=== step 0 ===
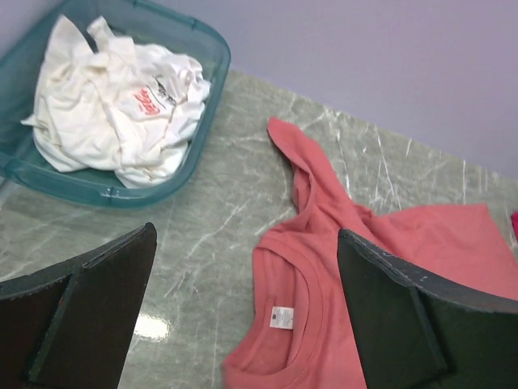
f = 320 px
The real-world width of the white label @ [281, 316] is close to 28 millimetres.
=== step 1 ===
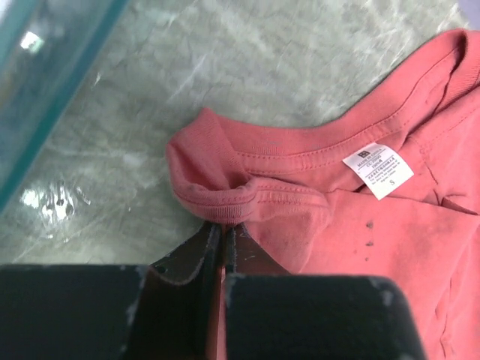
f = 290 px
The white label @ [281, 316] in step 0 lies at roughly 407 millimetres from the camera.
